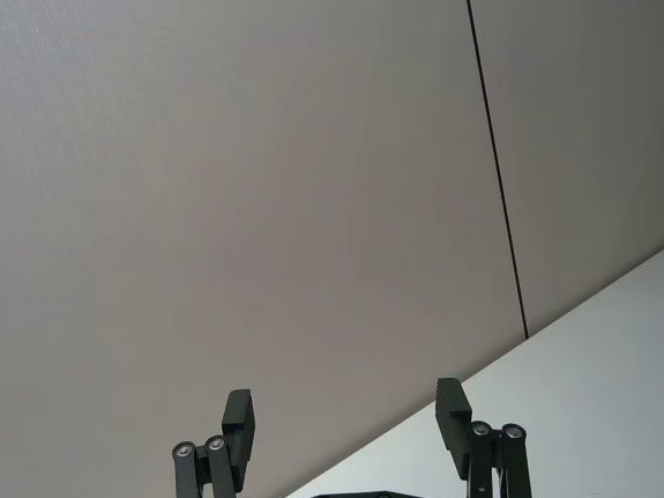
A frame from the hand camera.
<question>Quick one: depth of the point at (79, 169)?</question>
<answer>31.0 cm.</answer>
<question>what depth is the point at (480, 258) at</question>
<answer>49.3 cm.</answer>
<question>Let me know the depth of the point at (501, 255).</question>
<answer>50.7 cm.</answer>
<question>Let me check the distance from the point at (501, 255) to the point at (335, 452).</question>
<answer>27.2 cm.</answer>
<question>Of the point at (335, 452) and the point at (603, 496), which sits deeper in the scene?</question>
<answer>The point at (335, 452).</answer>
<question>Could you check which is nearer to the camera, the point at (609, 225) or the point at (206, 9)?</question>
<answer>The point at (206, 9).</answer>
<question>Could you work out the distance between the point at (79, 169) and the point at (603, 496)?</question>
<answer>44.7 cm.</answer>
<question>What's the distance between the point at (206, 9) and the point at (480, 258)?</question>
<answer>35.4 cm.</answer>
